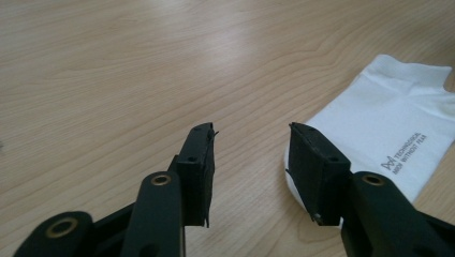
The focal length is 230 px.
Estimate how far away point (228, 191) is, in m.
0.15
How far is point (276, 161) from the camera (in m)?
0.17
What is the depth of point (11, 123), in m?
0.18
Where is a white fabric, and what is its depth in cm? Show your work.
Pixel: (385, 121)
Endpoints: (358, 75), (439, 159)
Size in pixels = √((439 - 358)² + (159 - 75)²) = 117 px
True size ≈ 8.7 cm
Distance from the camera = focal length · true size / size in pixels = 230 · 8.7 / 117 = 17.1 cm
